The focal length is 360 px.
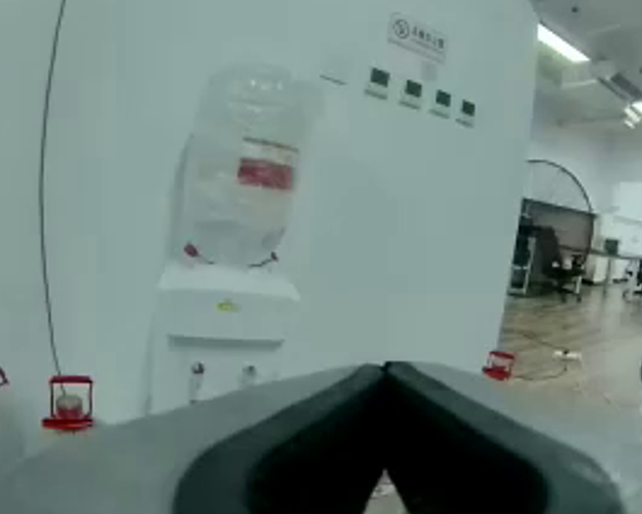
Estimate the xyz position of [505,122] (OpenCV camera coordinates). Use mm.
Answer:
(745, -539, 1294)

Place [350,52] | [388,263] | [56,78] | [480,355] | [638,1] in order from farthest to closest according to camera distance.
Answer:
[638,1]
[480,355]
[388,263]
[350,52]
[56,78]

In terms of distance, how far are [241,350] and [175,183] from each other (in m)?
0.459

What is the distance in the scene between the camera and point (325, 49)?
0.991 metres

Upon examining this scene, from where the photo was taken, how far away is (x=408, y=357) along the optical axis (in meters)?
1.343

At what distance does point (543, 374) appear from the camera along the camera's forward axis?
2.350m

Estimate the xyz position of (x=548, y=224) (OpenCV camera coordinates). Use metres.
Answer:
(3.051, -0.364, 4.329)

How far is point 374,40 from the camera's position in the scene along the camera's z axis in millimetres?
1032

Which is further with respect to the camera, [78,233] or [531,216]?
[531,216]

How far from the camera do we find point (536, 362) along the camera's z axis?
8.368 ft

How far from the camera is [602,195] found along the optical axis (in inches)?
174.12

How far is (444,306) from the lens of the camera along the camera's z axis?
1361 mm

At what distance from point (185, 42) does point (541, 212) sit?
4716 mm

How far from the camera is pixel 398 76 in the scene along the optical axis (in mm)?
1090

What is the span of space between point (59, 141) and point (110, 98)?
16.7cm

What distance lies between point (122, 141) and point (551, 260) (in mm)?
5235

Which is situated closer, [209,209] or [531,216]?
[209,209]

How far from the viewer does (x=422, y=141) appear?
1.178 m

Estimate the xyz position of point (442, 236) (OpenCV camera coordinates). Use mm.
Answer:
(441, -69, 1291)

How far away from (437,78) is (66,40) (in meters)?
1.143

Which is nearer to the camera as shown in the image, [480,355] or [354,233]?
[354,233]

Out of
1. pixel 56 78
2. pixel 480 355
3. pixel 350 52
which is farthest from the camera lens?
pixel 480 355

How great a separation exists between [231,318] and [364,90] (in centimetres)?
77.7
